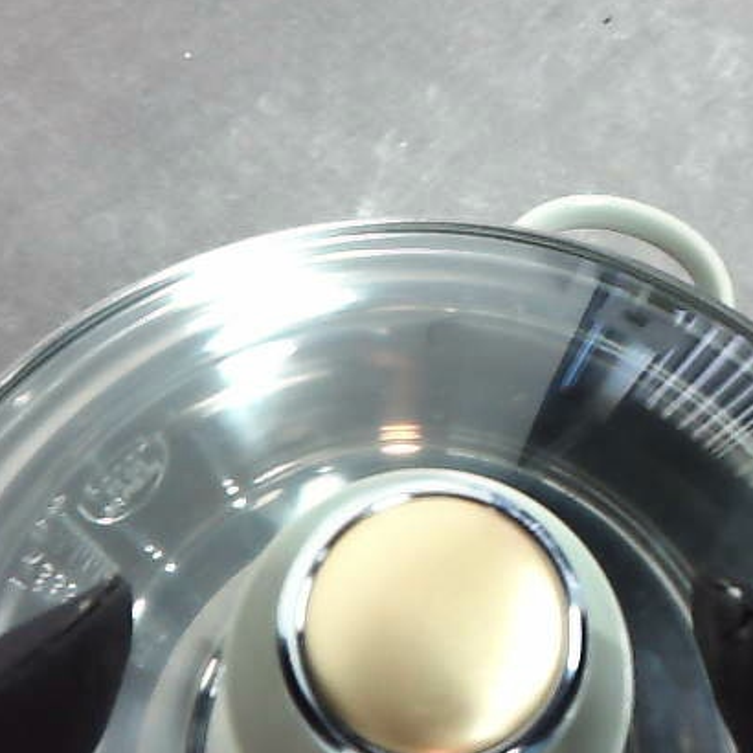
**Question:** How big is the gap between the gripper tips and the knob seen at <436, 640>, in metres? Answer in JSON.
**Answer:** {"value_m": 0.012}

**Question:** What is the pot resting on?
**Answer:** The pot is on a mottled grey surface.

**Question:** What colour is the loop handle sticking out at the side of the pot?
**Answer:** Pale green

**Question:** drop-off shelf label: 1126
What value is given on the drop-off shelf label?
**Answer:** 1126

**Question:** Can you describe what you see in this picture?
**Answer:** A close view from above of a pot with a shiny clear glass lid and a round gold-topped knob, on a mottled grey surface, with dark gripper fingers at the lower left and right edges.

